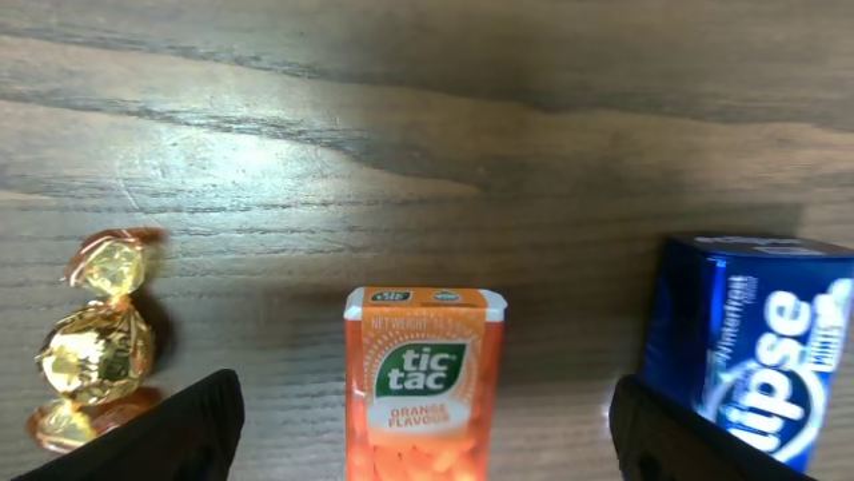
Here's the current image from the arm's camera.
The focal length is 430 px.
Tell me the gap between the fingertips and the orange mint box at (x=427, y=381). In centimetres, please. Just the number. 0.6
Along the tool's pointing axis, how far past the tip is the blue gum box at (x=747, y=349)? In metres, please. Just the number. 0.013
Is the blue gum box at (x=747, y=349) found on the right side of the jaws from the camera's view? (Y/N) Y
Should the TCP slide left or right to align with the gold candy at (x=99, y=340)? left
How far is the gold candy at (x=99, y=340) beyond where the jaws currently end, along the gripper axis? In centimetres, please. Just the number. 0.5
